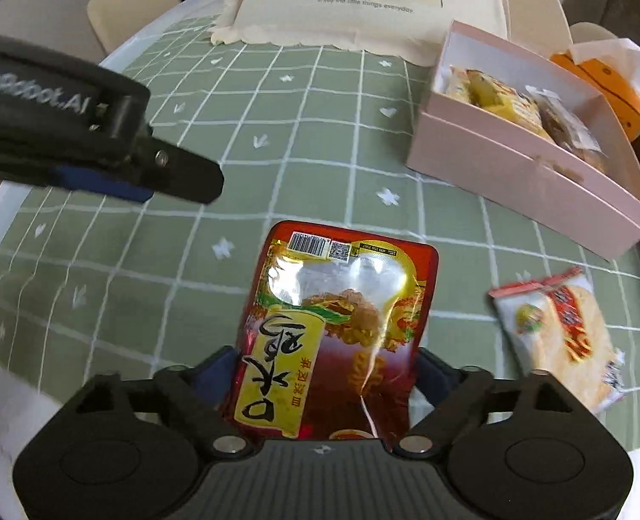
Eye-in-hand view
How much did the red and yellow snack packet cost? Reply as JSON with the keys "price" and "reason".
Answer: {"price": null, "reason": "The photo doesn't show what the packet cost."}
how far is the spot located at (319, 130) from point (563, 141) in real life
(in centimetres)
Answer: Around 21.2 centimetres, point to point.
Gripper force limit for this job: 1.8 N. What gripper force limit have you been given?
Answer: 1.8 N
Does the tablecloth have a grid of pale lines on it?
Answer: Yes, it does.
I want to know how far point (335, 204) is from the camera. (in centimetres)
Answer: The depth is 19.7 centimetres.
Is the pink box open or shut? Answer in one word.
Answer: Open
